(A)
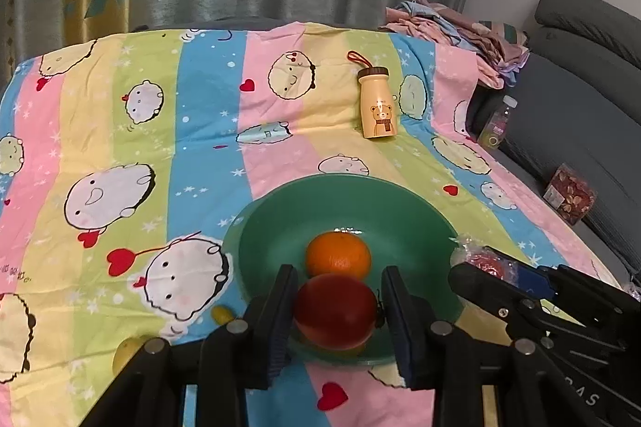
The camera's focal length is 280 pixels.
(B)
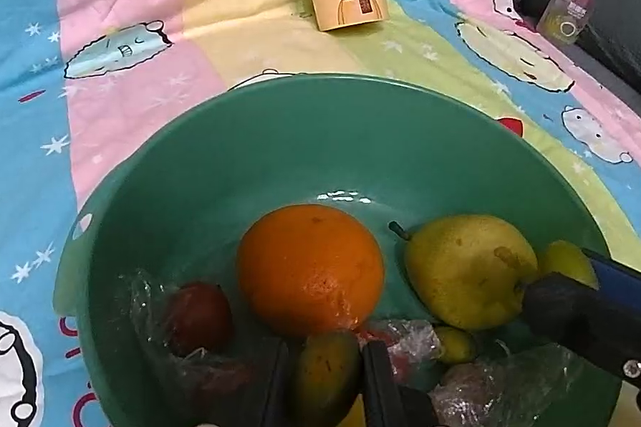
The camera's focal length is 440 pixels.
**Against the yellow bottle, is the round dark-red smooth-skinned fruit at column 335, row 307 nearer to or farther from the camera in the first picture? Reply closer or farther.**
Closer

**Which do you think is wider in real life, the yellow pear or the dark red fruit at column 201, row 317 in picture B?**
The yellow pear

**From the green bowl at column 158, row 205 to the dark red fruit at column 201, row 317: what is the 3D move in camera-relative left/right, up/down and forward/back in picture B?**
1.7 cm right, 4.7 cm down, 0.6 cm forward

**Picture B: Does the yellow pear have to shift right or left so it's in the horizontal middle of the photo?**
Left

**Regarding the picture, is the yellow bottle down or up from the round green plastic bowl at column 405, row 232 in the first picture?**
Up

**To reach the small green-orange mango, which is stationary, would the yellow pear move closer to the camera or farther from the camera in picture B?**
Closer

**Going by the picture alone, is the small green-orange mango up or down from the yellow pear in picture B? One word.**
Down

